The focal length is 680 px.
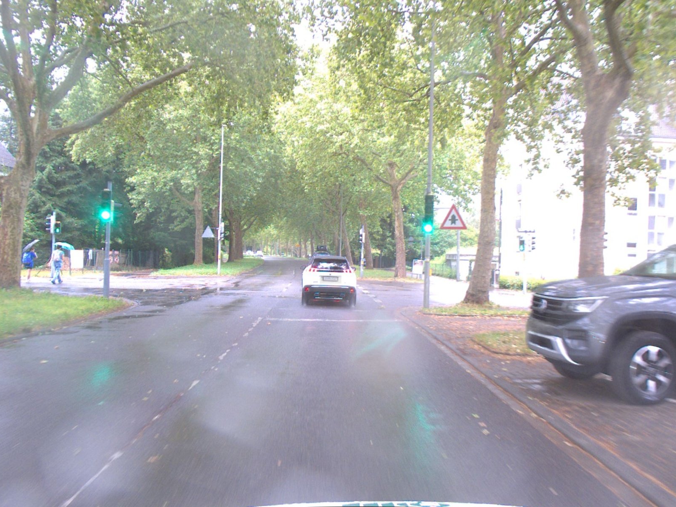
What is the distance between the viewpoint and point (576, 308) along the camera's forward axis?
760 centimetres

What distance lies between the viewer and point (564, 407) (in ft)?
22.8

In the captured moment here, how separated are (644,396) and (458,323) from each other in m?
8.70

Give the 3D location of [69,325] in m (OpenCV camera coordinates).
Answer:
(-5.65, 1.44, 14.60)

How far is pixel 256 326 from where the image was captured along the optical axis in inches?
587

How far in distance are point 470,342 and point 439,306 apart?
998cm

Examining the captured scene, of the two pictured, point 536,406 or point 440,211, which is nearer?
point 536,406

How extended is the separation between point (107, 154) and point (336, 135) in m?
23.2

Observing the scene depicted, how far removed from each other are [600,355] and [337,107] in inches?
1256

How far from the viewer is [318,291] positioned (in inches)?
828

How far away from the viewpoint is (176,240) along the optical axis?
72.2m

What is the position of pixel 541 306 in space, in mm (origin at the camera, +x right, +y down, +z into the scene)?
(2420, 605, 8052)

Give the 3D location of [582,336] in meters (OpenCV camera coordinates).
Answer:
(2.70, 0.88, 7.45)

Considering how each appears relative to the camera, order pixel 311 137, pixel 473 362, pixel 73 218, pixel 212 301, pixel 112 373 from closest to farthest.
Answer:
pixel 112 373 < pixel 473 362 < pixel 212 301 < pixel 311 137 < pixel 73 218

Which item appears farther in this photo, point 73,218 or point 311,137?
point 73,218

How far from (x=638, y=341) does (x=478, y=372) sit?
263 cm

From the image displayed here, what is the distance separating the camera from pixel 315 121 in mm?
37767

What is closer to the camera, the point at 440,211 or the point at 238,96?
the point at 440,211

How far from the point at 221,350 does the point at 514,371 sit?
479 cm

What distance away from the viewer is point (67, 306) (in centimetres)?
1682

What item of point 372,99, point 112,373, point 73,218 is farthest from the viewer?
point 73,218

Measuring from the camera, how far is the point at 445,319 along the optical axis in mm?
17028

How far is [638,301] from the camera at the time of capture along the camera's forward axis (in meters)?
7.19
